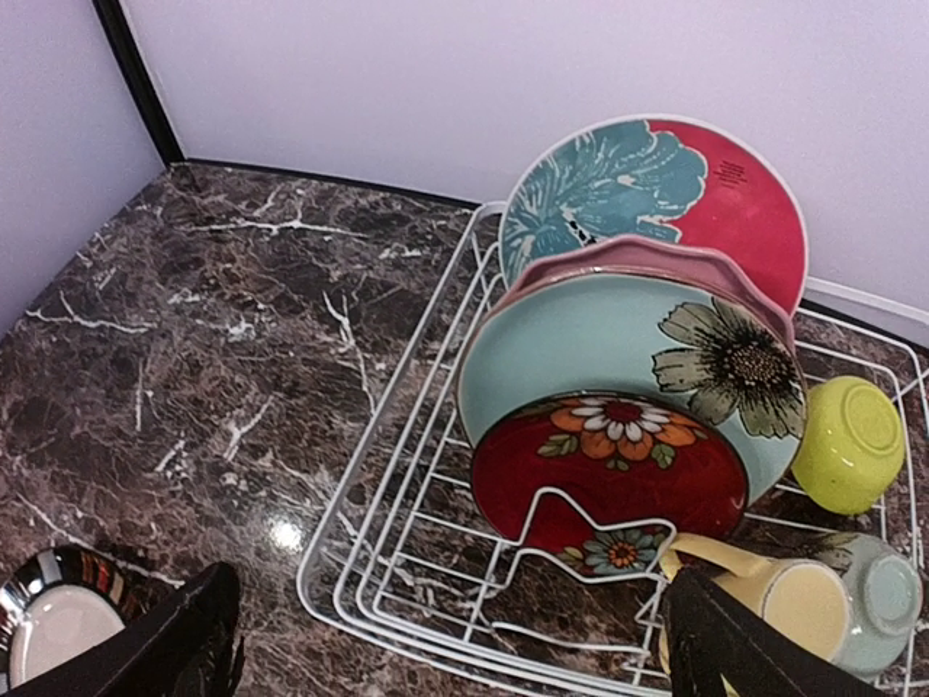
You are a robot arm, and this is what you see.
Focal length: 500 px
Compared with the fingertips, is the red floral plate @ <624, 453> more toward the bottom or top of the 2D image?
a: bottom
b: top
b

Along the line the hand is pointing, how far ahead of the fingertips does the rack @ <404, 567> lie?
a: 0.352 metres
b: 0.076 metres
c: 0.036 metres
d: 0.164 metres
d

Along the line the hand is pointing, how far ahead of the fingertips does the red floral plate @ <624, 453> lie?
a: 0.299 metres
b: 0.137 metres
b

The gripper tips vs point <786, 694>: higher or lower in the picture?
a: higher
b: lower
a

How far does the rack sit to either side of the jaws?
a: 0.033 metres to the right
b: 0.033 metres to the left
b

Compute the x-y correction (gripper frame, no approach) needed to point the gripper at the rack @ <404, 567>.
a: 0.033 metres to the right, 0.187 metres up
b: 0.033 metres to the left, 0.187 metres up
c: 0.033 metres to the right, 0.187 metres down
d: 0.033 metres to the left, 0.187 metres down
d

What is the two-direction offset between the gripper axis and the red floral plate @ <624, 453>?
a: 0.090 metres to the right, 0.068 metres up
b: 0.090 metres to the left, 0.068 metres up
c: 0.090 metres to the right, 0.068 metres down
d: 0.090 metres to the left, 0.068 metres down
c

